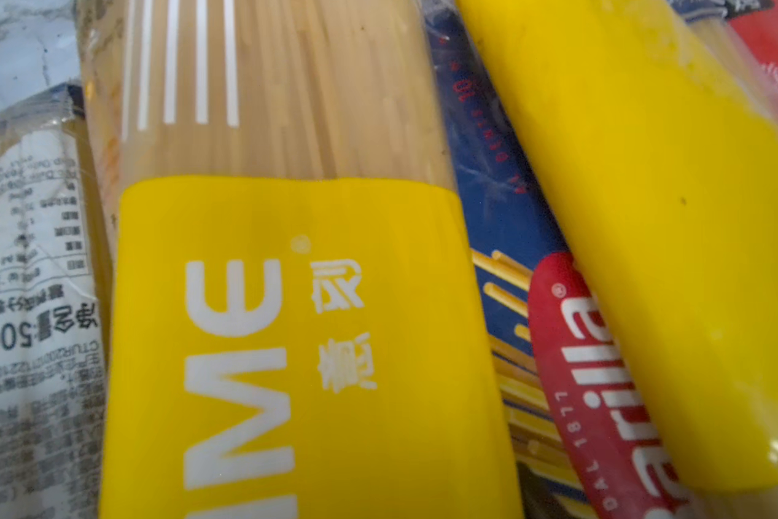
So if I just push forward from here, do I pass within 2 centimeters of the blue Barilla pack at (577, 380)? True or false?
False

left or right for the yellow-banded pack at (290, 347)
Left

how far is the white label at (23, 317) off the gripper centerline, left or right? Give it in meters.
0.100 meters to the left

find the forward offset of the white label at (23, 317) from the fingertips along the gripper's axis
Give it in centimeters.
~4.3 centimeters

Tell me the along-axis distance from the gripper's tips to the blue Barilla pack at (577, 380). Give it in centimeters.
~1.0 centimeters

